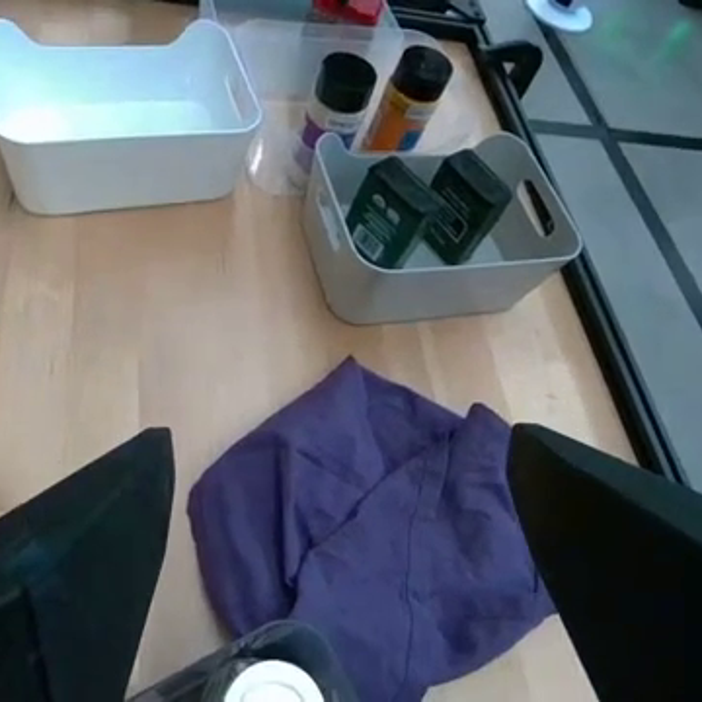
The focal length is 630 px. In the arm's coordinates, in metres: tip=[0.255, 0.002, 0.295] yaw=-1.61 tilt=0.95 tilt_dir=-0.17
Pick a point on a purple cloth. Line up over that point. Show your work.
Purple cloth: pixel (367, 519)
Spot straight below the gripper: (208, 653)
Offset right in the picture ≈ 0.101 m
Offset up in the picture ≈ 0.086 m
Picture right, in the arm's axes = (cos(yaw), sin(yaw)) = (cos(-1.61), sin(-1.61)) = (-0.039, -0.999)
Picture up, in the arm's axes = (-sin(yaw), cos(yaw)) = (0.999, -0.039)
Move = offset right · picture right + offset up · picture up = 0.101 · (-0.039, -0.999) + 0.086 · (0.999, -0.039) = (0.082, -0.104) m
Goal = tip + move = (0.255, 0.002) + (0.082, -0.104) = (0.337, -0.102) m
Length of the move = √(0.082² + (-0.104)²) = 0.132 m
Already lined up (within 0.02 m)? 0.132 ≥ 0.02, so no
